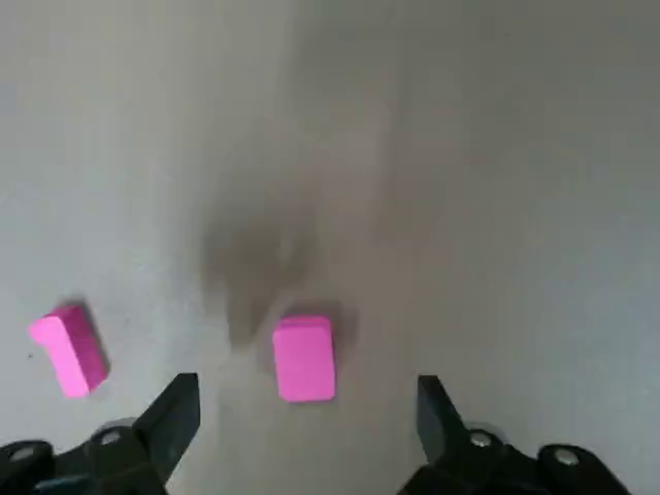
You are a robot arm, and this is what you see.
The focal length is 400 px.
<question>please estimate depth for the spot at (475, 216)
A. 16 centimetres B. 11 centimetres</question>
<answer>A.</answer>
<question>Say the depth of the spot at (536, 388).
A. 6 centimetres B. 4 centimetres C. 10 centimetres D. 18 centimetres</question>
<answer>D.</answer>
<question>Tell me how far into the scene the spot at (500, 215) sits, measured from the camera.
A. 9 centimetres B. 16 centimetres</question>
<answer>B.</answer>
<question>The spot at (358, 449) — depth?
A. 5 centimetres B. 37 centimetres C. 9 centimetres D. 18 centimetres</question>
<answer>D.</answer>
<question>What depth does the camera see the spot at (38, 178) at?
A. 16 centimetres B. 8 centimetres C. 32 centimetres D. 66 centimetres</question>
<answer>A.</answer>
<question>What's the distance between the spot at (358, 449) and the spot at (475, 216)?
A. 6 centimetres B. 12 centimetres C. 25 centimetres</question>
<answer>B.</answer>
